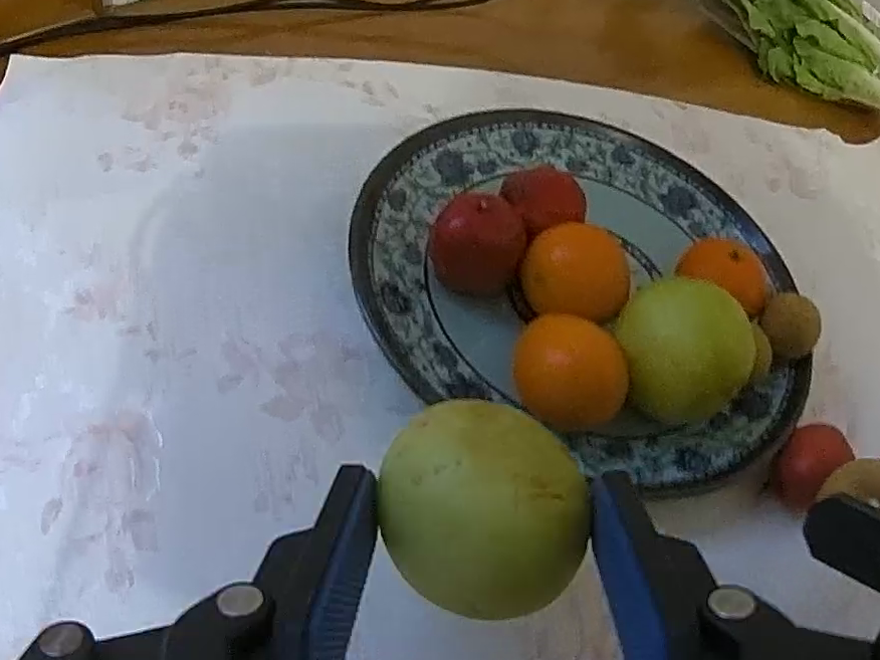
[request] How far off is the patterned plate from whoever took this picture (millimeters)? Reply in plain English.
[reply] Estimated at 194 millimeters.
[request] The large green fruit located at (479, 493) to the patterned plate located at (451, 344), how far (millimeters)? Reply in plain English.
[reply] Somewhere around 92 millimeters.
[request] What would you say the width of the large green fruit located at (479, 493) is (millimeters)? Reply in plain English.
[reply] Close to 41 millimeters.
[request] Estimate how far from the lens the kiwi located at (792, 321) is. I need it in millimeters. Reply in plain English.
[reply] 200 millimeters from the camera.
